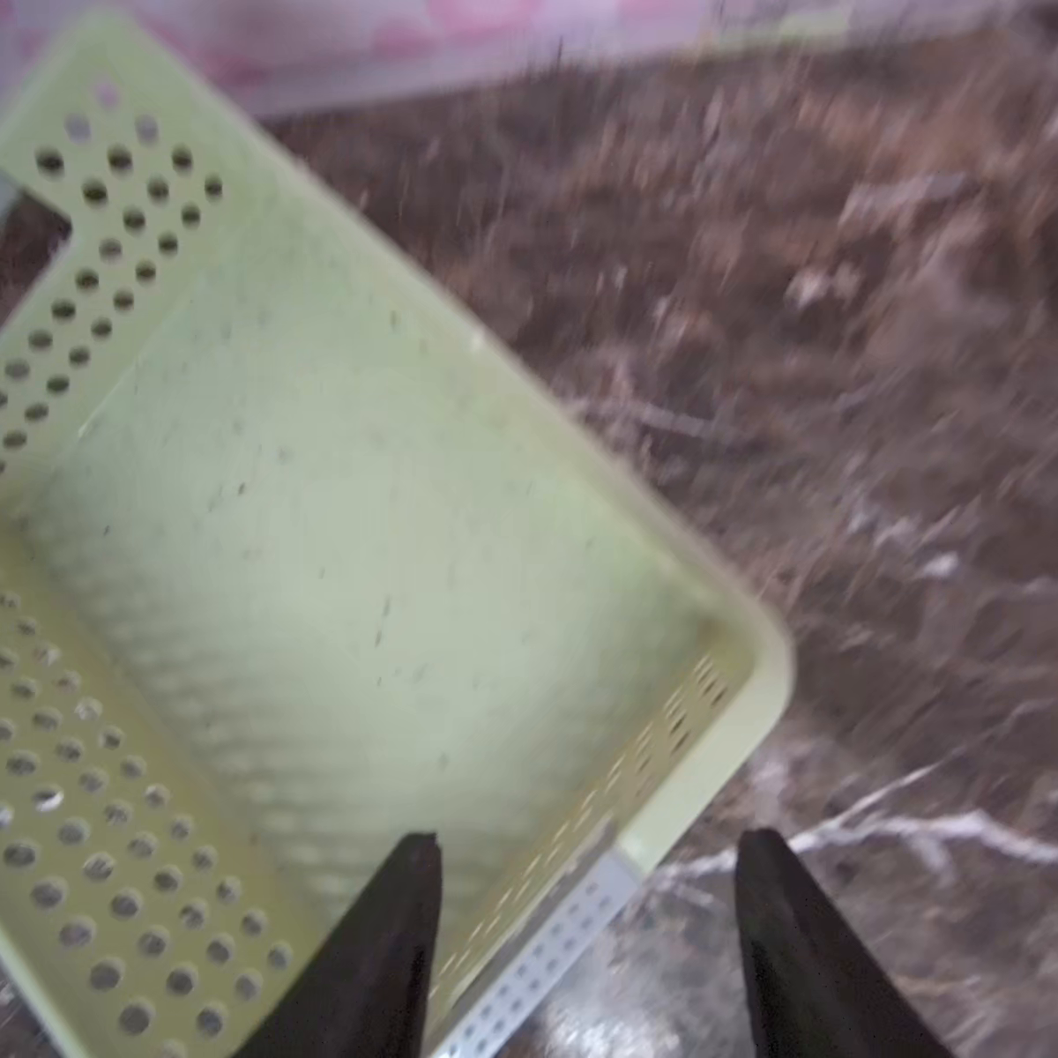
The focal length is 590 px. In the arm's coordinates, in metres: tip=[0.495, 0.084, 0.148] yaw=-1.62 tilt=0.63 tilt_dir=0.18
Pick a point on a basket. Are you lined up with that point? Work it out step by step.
Basket: pixel (224, 597)
Where the gripper would land, going straight down: (640, 727)
Gap right in the picture ≈ -0.178 m
Gap up in the picture ≈ 0.045 m
Picture right, in the arm's axes = (cos(yaw), sin(yaw)) = (cos(-1.62), sin(-1.62)) = (-0.049, -0.999)
Picture up, in the arm's axes = (-sin(yaw), cos(yaw)) = (0.999, -0.049)
Move = gap right × picture right + gap up × picture up = -0.178 × (-0.049, -0.999) + 0.045 × (0.999, -0.049) = (0.054, 0.176) m
New position = tip + move = (0.495, 0.084) + (0.054, 0.176) = (0.549, 0.260) m
Length of the move = √(0.054² + 0.176²) = 0.184 m
Lined up (within 0.02 m)? 0.184 ≥ 0.02, so no
